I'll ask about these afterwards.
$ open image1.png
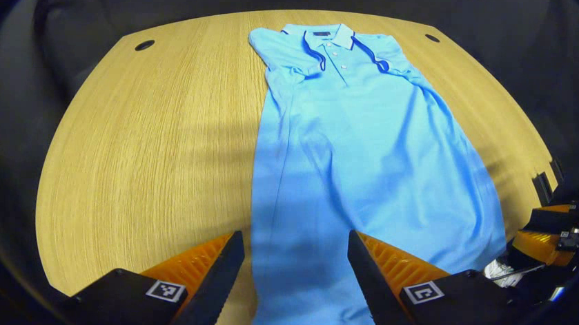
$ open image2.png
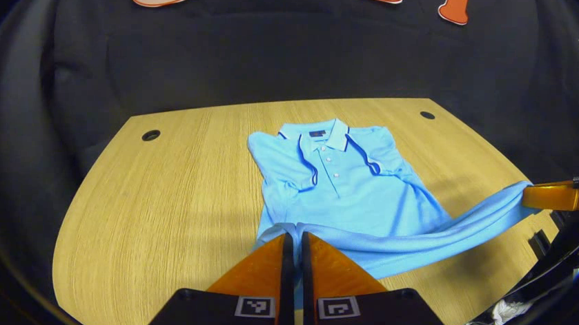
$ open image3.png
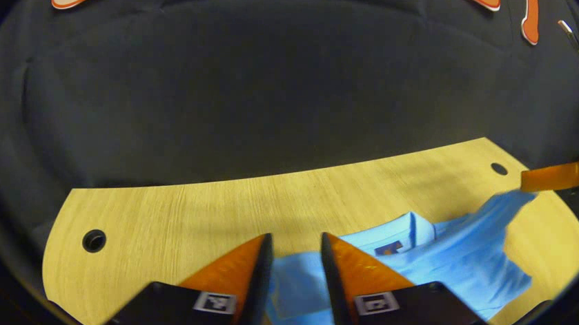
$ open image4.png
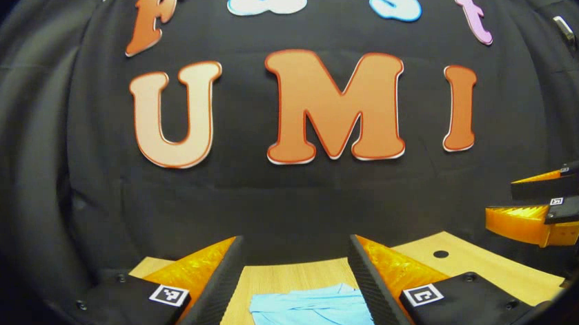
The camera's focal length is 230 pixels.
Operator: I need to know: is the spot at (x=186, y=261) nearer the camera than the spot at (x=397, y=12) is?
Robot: Yep.
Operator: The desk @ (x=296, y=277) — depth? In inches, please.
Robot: 22.6
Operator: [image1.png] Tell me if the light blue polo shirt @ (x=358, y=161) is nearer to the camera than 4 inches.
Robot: Nope.
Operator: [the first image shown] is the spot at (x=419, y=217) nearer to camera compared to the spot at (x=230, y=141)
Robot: Yep.
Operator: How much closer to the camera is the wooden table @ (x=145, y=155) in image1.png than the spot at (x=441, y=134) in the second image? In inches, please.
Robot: 11.0
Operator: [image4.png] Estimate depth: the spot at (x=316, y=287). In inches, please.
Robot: 20.4
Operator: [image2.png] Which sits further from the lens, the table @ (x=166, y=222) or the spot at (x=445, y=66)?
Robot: spot at (x=445, y=66)
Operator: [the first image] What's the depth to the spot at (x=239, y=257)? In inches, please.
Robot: 5.7
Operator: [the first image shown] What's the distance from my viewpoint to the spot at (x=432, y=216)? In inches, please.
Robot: 8.6
